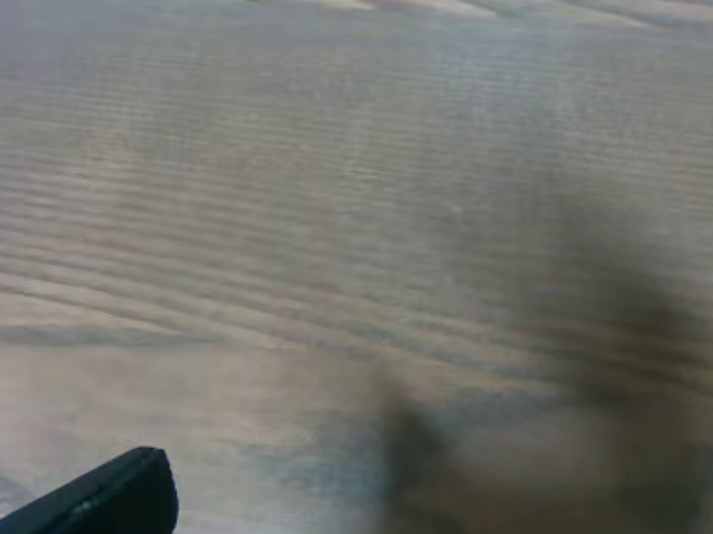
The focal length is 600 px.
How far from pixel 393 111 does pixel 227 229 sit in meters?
0.087

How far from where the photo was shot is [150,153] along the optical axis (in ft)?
0.899

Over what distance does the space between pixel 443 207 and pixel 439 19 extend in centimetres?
11.0

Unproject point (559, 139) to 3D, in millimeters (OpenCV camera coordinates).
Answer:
(85, -54, 242)

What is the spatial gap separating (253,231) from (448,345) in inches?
3.61

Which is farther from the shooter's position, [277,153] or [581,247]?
[277,153]

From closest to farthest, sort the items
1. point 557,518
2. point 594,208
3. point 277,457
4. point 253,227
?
point 557,518
point 277,457
point 594,208
point 253,227

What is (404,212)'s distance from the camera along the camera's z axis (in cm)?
23.7

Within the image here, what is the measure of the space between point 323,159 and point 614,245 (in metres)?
0.124

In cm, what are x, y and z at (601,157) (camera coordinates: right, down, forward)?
(10.0, -4.5, 23.3)

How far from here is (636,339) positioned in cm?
19.6

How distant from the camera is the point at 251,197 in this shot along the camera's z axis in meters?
0.254

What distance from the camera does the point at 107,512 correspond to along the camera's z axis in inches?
3.30

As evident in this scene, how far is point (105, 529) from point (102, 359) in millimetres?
157

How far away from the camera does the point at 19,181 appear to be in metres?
0.279

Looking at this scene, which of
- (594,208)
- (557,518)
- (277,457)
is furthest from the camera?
(594,208)

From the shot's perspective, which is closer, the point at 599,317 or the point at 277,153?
the point at 599,317

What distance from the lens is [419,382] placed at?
203 millimetres

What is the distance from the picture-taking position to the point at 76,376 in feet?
0.749

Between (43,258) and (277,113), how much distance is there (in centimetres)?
11.2

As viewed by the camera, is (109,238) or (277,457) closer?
(277,457)

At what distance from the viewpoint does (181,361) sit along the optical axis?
0.224 m

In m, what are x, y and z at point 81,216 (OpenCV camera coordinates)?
(-0.111, -0.021, 0.264)
